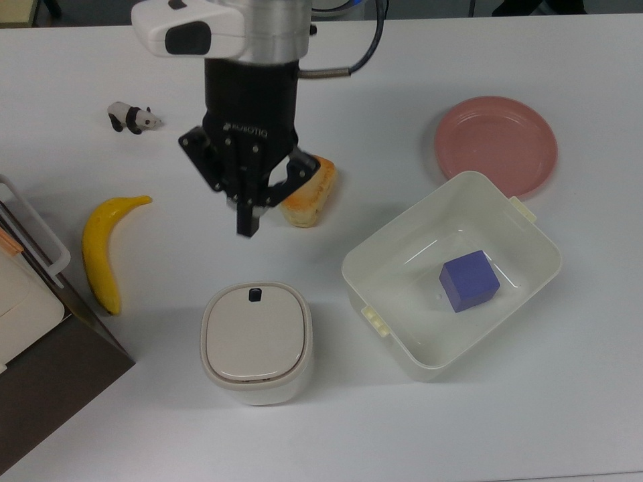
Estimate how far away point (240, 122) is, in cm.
47.4
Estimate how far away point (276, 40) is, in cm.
43.7
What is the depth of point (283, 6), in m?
0.425
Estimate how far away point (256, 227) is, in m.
0.566
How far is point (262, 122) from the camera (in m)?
0.477
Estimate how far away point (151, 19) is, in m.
0.411
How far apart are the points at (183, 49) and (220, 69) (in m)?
0.040
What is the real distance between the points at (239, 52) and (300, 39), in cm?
4.8
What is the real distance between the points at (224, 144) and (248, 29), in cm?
11.4
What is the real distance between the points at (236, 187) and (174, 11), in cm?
16.8
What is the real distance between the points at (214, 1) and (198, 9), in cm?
1.3
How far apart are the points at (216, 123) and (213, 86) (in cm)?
4.9
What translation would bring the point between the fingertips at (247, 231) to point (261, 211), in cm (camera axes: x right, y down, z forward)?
1.6, -1.8, -1.5
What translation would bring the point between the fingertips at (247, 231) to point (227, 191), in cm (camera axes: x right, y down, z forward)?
-1.3, -3.7, -2.8
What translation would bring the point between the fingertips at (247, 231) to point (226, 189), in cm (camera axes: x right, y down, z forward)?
-1.4, -3.8, -2.8
